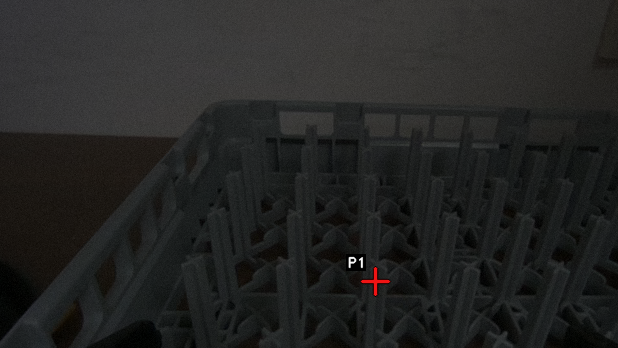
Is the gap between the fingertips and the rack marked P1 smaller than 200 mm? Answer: Yes.
